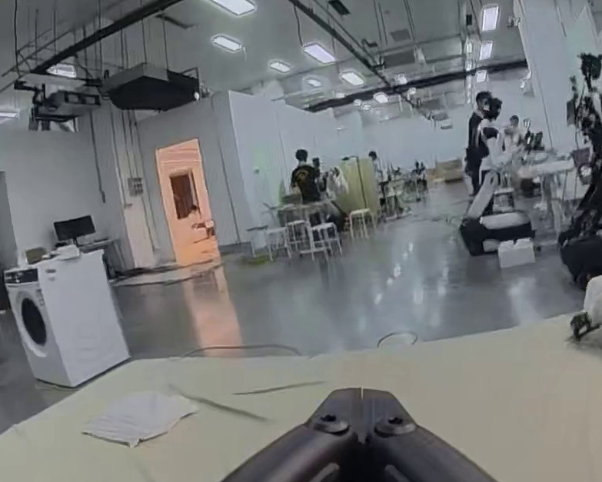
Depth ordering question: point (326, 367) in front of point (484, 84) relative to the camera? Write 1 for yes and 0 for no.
1

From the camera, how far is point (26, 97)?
7.21 m

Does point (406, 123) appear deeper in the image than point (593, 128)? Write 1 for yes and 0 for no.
1

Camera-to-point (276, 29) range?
7.96 m

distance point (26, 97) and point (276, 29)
5.15 m

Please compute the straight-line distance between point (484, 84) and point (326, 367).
7.76 m

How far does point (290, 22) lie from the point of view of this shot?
7.86 m

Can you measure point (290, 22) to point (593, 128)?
6.96 m

